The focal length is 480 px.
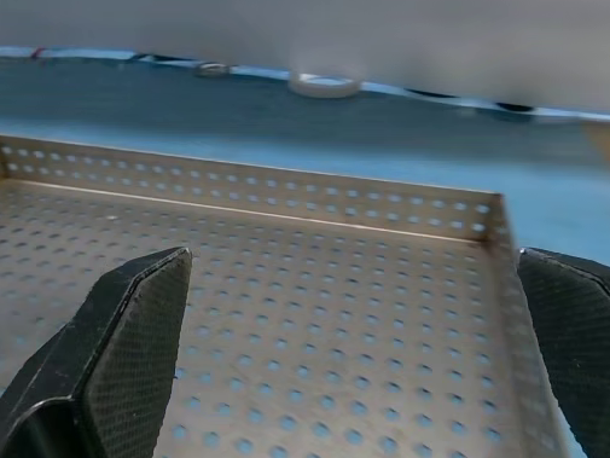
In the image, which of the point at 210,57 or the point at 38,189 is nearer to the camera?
the point at 38,189

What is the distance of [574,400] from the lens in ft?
0.27

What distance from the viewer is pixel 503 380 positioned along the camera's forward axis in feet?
0.79

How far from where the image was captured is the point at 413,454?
0.20m

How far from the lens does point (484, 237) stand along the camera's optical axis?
0.34m

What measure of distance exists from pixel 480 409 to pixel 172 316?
18.6cm

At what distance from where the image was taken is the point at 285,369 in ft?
0.79

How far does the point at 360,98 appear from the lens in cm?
58.5

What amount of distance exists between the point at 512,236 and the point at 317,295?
0.414 feet

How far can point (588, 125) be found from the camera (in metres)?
0.54

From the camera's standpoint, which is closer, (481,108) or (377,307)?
(377,307)

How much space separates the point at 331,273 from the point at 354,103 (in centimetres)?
32.1

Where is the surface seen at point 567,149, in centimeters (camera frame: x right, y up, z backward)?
(26.4, 8.1, -48.0)

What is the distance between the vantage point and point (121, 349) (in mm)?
69

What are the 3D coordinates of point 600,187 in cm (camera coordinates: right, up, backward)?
(25.8, 3.6, -41.4)

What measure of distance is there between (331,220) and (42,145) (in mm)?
231

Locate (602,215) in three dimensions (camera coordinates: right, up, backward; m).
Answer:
(0.234, 0.010, -0.375)

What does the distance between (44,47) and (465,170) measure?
24.83 inches

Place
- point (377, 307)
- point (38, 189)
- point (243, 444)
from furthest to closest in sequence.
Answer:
1. point (38, 189)
2. point (377, 307)
3. point (243, 444)

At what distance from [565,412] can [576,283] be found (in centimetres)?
2.3

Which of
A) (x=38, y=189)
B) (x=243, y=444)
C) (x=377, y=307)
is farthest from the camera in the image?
(x=38, y=189)

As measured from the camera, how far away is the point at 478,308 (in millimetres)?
283

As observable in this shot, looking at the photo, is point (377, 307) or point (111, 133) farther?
point (111, 133)
